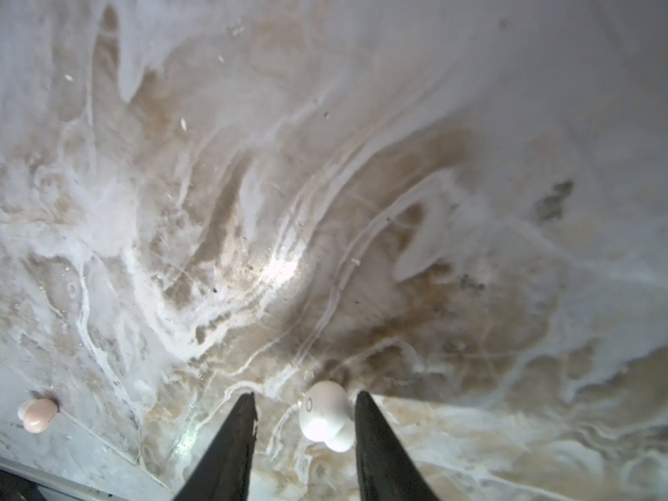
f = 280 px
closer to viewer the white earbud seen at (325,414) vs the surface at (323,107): The surface at (323,107).
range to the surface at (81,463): 19.4 centimetres.
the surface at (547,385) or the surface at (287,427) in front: The surface at (547,385).
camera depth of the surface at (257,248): 8.9 centimetres.
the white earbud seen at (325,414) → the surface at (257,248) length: 5.8 centimetres.
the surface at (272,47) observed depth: 6.5 centimetres.
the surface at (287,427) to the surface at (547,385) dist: 9.6 centimetres.
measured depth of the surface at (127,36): 7.0 centimetres.
